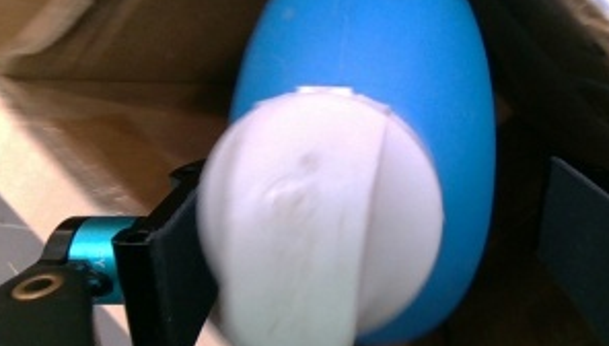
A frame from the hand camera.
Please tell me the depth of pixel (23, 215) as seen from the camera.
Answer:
33.7 cm
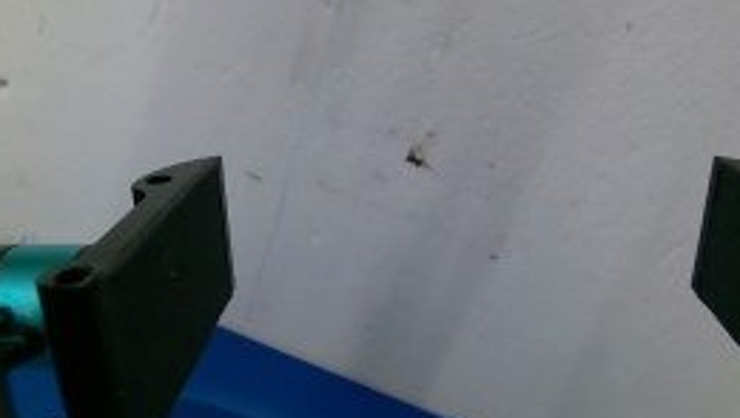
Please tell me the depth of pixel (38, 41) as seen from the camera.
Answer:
22.6 cm
